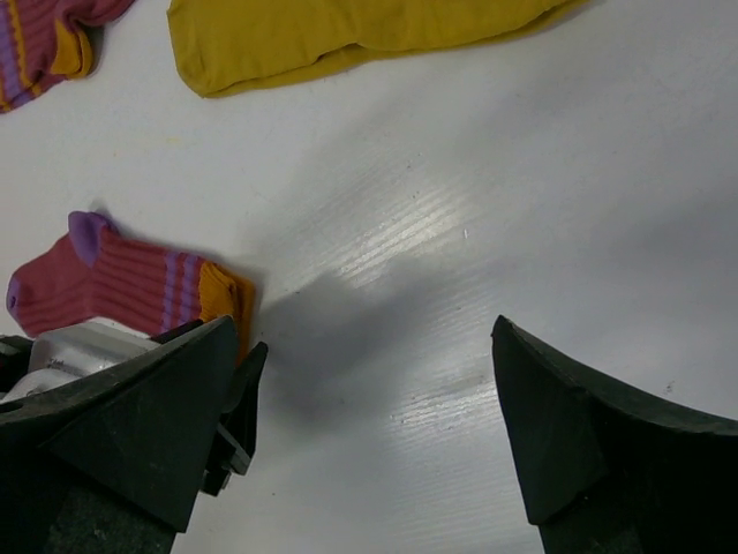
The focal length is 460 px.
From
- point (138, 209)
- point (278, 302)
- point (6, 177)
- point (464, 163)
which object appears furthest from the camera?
point (6, 177)

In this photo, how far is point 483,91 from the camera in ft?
0.784

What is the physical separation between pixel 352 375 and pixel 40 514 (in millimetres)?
240

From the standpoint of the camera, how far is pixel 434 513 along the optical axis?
0.289 meters

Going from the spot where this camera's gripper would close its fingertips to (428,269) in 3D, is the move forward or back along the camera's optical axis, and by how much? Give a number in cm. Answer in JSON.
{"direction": "forward", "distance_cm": 11.8}

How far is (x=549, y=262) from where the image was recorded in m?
0.236

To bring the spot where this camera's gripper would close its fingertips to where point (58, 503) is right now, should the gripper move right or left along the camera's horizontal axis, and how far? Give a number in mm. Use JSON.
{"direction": "left", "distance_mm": 44}

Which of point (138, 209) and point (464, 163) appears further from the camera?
point (138, 209)

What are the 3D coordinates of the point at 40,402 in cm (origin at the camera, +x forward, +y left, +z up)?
(8.0, 6.0, -2.3)

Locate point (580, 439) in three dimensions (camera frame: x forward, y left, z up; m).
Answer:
(0.083, -0.037, -0.030)

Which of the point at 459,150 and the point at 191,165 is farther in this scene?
the point at 191,165

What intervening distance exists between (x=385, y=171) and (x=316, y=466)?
215mm

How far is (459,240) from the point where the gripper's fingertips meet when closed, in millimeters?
125

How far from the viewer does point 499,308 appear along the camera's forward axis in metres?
0.252

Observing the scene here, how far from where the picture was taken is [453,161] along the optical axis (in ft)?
0.825

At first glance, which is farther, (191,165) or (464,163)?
(191,165)

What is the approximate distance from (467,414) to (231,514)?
239mm

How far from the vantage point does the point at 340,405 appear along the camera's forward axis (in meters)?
0.310

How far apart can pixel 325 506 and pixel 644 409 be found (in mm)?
304

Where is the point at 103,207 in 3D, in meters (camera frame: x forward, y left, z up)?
(0.398, 0.244, 0.060)

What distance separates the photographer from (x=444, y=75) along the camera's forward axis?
0.247 metres

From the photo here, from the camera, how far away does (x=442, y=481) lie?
0.930 feet

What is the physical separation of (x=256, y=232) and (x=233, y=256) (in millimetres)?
30

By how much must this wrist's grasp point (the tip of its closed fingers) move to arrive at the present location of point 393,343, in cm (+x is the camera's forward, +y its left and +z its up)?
(13.6, -1.5, -2.5)

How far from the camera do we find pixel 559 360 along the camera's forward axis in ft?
0.342

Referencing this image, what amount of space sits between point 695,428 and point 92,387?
0.103 meters

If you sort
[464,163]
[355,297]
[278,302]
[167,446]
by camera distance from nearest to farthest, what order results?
1. [167,446]
2. [464,163]
3. [355,297]
4. [278,302]
